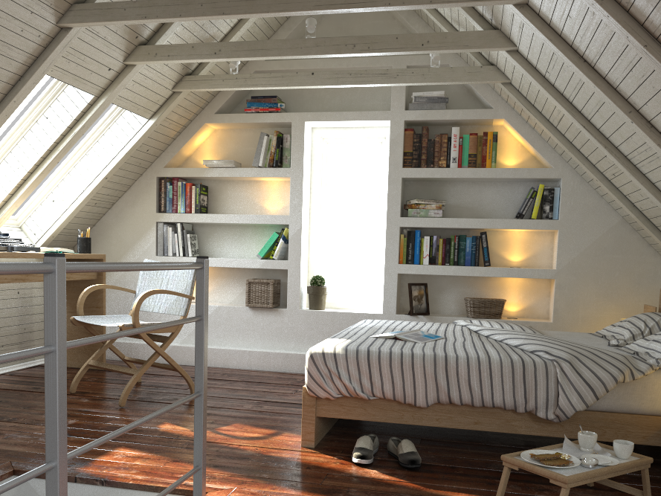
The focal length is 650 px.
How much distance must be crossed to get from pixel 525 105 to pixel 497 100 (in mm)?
524

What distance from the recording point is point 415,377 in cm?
265

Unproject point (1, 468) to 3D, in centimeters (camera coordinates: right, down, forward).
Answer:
(-124, 83, 238)

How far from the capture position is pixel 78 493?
2327mm

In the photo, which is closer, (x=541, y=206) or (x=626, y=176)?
(x=626, y=176)

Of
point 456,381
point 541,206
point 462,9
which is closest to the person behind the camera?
point 456,381

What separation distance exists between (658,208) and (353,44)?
70.4 inches

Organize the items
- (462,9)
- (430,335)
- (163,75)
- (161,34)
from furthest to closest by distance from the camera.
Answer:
(163,75), (161,34), (462,9), (430,335)

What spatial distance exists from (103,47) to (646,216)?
311 cm

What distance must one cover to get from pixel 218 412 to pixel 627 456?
2012 mm

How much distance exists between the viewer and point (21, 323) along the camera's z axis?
4469 millimetres

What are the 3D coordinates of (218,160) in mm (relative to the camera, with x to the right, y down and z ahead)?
(-808, -624, 4794)

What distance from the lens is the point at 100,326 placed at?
4491mm

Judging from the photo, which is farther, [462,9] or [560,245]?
[560,245]

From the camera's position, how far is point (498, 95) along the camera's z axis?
443 cm

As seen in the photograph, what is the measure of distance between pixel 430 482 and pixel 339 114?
115 inches

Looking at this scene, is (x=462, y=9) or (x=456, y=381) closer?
(x=456, y=381)

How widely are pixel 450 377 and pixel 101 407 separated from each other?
1896 mm

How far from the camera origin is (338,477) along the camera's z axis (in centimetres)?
242

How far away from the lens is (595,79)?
2.71m

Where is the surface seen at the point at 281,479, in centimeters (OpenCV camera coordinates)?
(-18, 86, 237)

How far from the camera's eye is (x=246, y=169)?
4793mm

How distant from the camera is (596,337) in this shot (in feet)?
11.6
